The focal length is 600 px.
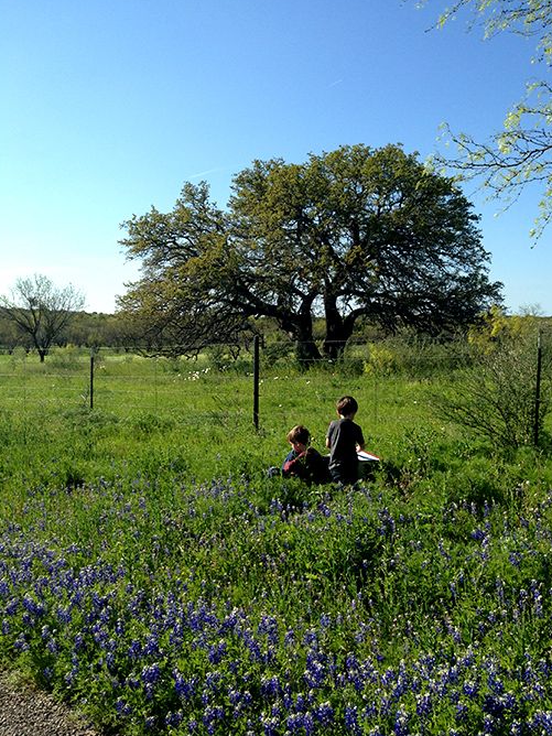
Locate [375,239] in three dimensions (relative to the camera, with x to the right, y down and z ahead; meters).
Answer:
(4.45, -5.75, 26.85)

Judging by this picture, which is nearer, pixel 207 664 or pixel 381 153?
pixel 207 664

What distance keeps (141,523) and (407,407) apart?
8.75 meters

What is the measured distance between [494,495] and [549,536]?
5.11 feet

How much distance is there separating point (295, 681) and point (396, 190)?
26012 mm

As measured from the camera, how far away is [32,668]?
12.6 feet

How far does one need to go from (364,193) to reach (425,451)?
21.1 m

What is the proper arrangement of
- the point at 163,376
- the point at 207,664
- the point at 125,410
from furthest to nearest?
the point at 163,376 > the point at 125,410 > the point at 207,664

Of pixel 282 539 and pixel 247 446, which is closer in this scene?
pixel 282 539

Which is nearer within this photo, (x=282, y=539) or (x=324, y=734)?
(x=324, y=734)

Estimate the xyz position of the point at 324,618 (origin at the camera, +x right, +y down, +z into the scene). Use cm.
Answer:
(32, 166, 395)

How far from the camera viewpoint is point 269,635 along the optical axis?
3766 millimetres

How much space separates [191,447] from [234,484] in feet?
8.63

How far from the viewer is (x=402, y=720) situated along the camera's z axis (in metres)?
2.77

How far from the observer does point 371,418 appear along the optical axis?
39.6ft

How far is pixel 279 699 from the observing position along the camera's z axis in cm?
315

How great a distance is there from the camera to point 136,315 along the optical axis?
2789cm

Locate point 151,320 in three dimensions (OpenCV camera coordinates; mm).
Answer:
(-5760, -2220, 27786)

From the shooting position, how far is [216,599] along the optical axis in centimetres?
450

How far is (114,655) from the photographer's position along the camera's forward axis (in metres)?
3.66

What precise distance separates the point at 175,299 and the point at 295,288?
18.2 ft

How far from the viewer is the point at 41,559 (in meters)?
5.20

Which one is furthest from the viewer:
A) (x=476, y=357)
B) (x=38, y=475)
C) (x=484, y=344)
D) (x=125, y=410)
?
(x=484, y=344)
